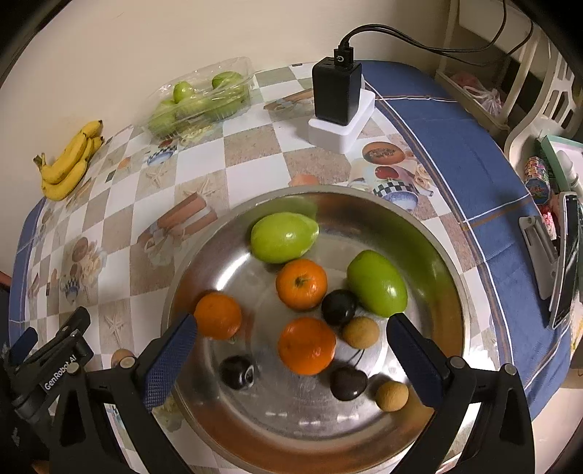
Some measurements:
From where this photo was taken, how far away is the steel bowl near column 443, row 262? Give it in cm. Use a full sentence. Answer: The range from the camera to the steel bowl near column 443, row 262 is 14.0 cm.
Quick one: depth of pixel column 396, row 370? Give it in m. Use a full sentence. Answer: From the viewpoint of this photo, pixel column 396, row 370 is 0.143 m away.
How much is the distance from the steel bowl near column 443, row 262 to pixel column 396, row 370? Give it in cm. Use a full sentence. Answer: The steel bowl near column 443, row 262 and pixel column 396, row 370 are 9.1 cm apart.
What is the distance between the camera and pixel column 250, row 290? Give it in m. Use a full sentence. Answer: In this image, the depth of pixel column 250, row 290 is roughly 0.179 m.
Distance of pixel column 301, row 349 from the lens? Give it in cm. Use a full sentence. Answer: The z-distance from the camera to pixel column 301, row 349 is 12.9 cm.
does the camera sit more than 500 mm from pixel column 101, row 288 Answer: No.
